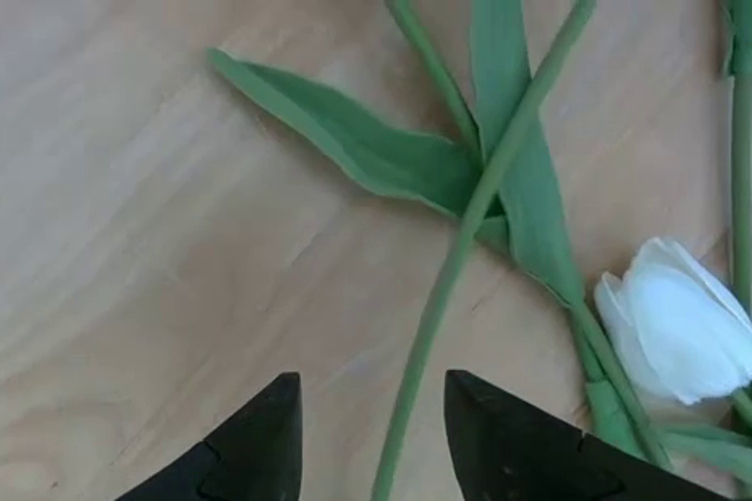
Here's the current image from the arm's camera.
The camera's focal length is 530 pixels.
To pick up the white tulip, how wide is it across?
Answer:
1.3 in
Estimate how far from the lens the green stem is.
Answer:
5.3 in
